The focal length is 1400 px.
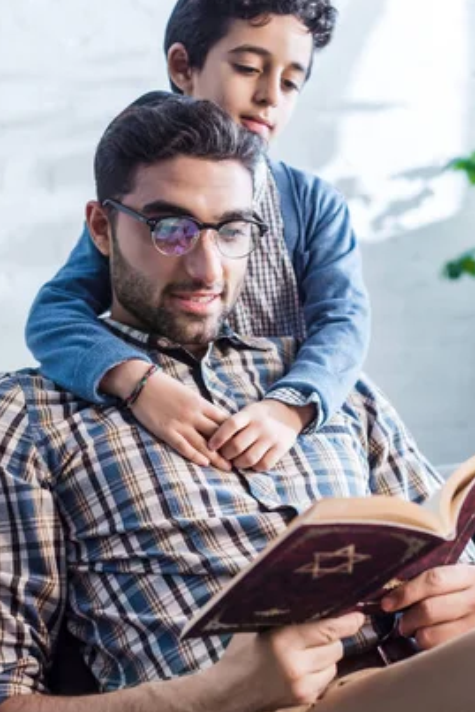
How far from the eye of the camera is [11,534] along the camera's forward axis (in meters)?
1.55

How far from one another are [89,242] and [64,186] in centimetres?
193

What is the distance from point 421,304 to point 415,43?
0.82 metres

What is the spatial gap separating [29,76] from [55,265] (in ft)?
1.71

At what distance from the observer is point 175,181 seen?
171cm

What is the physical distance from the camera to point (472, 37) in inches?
177

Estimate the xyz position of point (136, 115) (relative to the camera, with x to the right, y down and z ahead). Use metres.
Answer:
(-0.12, -0.30, 1.75)

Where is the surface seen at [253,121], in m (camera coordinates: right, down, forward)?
(0.02, -0.36, 2.18)

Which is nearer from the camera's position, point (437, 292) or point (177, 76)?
point (177, 76)

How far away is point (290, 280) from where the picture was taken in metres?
2.08

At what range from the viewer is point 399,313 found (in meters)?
4.47

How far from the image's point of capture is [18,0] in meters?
3.80

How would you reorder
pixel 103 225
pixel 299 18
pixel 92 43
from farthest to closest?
1. pixel 92 43
2. pixel 299 18
3. pixel 103 225

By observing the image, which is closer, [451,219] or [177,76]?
[177,76]

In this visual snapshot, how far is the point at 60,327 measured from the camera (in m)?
1.80

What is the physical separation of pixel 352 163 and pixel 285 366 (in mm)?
2539

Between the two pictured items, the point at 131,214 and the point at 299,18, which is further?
the point at 299,18

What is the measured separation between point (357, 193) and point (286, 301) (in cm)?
233

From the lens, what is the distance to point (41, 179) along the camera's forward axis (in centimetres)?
390

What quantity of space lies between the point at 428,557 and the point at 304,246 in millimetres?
946

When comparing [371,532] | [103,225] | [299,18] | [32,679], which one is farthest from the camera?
[299,18]

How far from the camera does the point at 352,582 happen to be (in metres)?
1.21

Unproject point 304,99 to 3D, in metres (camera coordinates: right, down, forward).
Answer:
(0.20, -0.77, 4.23)
